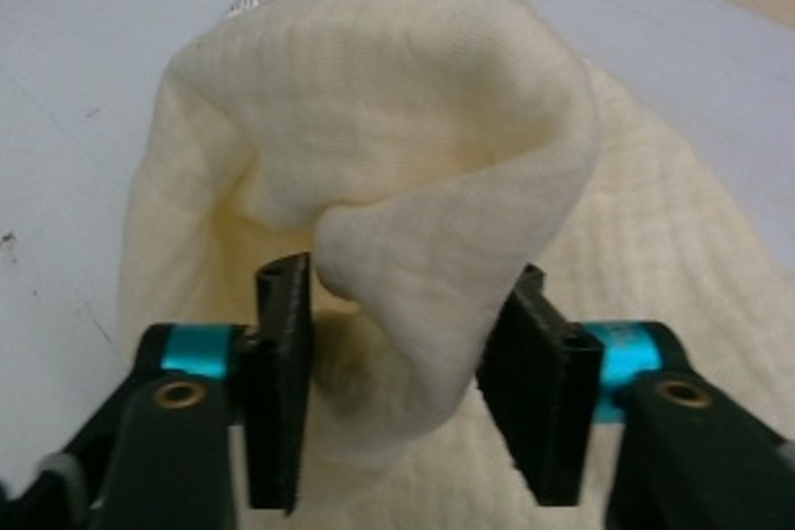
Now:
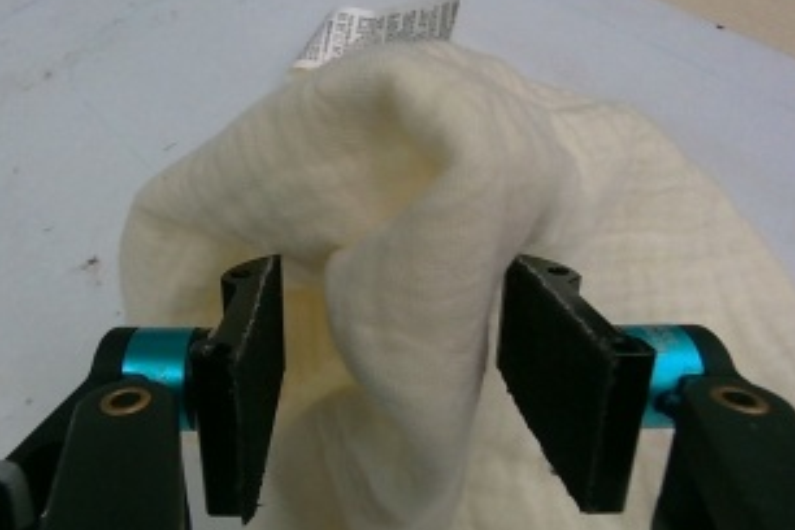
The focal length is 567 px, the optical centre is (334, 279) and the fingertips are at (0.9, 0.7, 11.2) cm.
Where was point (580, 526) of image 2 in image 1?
[529, 509]
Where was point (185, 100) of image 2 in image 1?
[110, 61]
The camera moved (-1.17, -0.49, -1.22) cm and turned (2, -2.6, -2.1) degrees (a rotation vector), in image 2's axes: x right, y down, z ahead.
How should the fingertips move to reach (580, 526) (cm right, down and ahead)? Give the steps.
Match in image 1: (529, 509)
Lens distortion: small
With the camera's turn undone = (529, 509) rotated by (-2, 2.6, 2.1) degrees = (552, 544)
Shift in x = 552 - 580 = -28 px
Pixels from centre = 552 - 334 = 218 px
Depth = (focal length · move right - pixels from centre · move ahead) / shift = (567 · (-1.17) - 218 · (-1.22)) / (-28) = (-663.39 - (-265.96)) / (-28) = -397.43 / (-28) = 14.2 cm
Right of the camera = (x - centre x) · depth / focal length = (580 - 334) · 14.2 / 567 = 6.2 cm
Down from the camera = (y - centre y) · depth / focal length = (526 - 279) · 14.2 / 567 = 6.2 cm
From the fingertips = (right, down, depth) - fingertips = (6.2, 6.2, 14.2) - (0.9, 0.7, 11.2) = (5.3, 5.5, 3.0) cm
Between the fingers? no
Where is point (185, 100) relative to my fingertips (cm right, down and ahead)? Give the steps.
Match in image 1: (110, 61)
Lens distortion: small
With the camera's turn undone = (110, 61) rotated by (-2, 2.6, 2.1) degrees = (149, 79)
Shift in x = 149 - 185 = -36 px
Pixels from centre = 149 - 334 = -185 px
Depth = (focal length · move right - pixels from centre · move ahead) / shift = (567 · (-1.17) - (-185) · (-1.22)) / (-36) = (-663.39 - 225.7) / (-36) = -889.09 / (-36) = 24.7 cm
Right of the camera = (x - centre x) · depth / focal length = (185 - 334) · 24.7 / 567 = -6.5 cm
Down from the camera = (y - centre y) · depth / focal length = (100 - 279) · 24.7 / 567 = -7.8 cm
From the fingertips = (right, down, depth) - fingertips = (-6.5, -7.8, 24.7) - (0.9, 0.7, 11.2) = (-7.4, -8.5, 13.5) cm
Between the fingers? no
